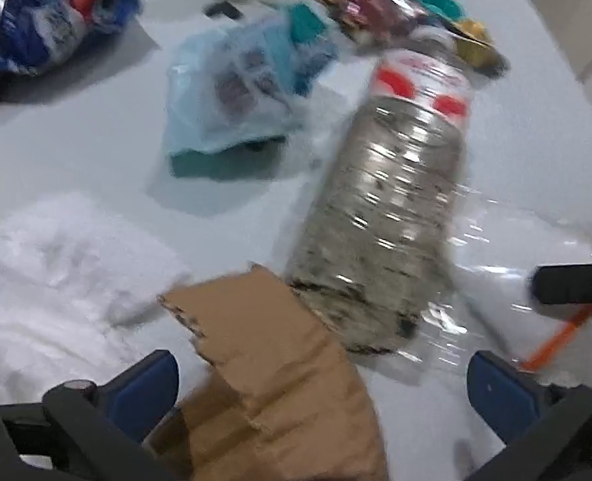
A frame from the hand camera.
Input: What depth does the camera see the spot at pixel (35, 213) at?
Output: 197 mm
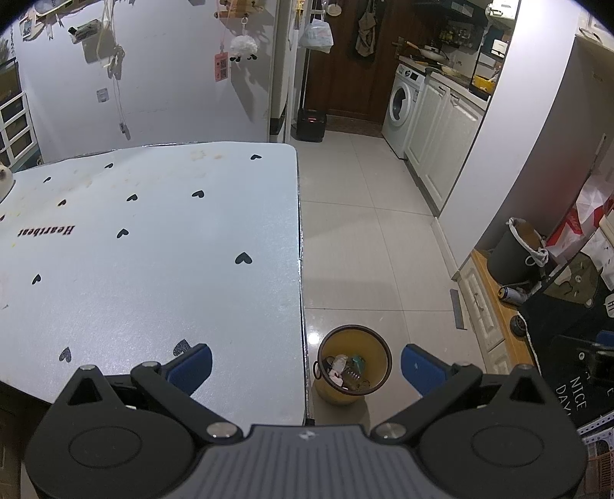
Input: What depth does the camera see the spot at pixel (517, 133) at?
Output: 895 mm
